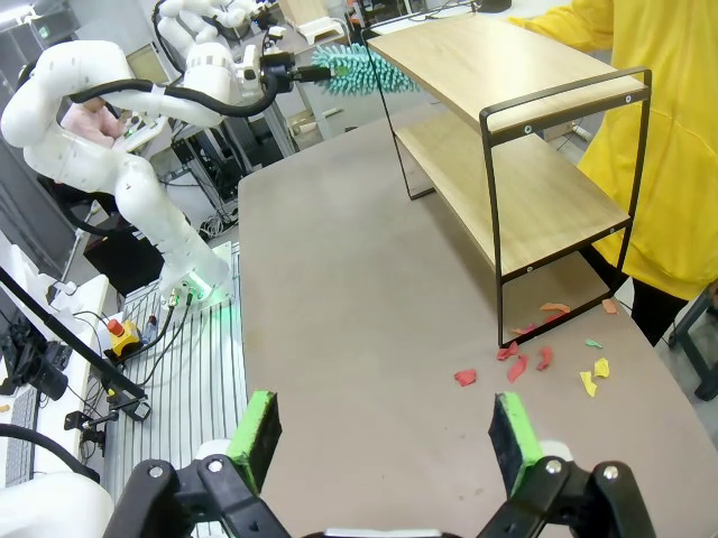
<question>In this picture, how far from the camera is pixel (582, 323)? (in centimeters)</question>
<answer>roughly 52.9cm</answer>
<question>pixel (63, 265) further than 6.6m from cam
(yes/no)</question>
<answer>no</answer>
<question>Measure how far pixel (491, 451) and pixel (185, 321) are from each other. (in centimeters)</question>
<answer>roughly 83.5cm</answer>
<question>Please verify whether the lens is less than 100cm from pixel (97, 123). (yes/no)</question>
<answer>no</answer>
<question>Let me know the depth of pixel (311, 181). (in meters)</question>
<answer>roughly 0.995m</answer>
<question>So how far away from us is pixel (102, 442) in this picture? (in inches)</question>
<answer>roughly 31.8in</answer>
